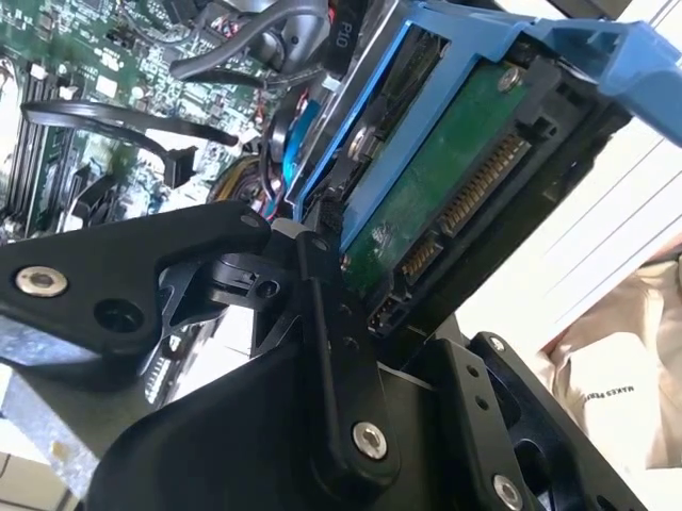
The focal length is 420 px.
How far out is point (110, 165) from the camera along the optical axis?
13.69 inches

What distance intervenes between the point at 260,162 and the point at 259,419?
22.8cm

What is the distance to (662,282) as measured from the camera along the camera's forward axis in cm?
63.7

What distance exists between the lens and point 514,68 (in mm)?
90

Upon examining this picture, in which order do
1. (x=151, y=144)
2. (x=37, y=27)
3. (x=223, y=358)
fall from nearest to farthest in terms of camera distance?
(x=151, y=144)
(x=223, y=358)
(x=37, y=27)

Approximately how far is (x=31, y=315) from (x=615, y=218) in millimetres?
458

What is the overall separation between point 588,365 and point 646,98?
60.0cm

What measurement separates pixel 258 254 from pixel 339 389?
0.046 m

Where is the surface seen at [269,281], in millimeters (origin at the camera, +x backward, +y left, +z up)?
(-106, 18, -7)

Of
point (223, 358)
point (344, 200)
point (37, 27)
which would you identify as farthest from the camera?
point (37, 27)

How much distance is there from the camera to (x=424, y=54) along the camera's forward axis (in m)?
0.138

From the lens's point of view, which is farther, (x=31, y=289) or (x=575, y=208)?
(x=575, y=208)

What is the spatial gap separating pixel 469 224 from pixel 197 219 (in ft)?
0.200

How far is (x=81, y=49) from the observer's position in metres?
0.301

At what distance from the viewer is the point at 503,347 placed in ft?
0.381

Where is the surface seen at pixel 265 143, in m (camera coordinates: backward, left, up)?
(-0.263, 0.046, 0.070)

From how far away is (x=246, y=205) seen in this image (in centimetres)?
11.1

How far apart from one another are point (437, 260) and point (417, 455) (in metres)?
0.043

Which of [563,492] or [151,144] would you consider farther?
[151,144]

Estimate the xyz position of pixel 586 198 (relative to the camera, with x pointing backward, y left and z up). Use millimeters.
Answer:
(-385, -227, 52)

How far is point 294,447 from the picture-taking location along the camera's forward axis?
6.5 centimetres

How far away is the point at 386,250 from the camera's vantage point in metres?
0.114

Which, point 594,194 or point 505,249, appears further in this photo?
point 594,194
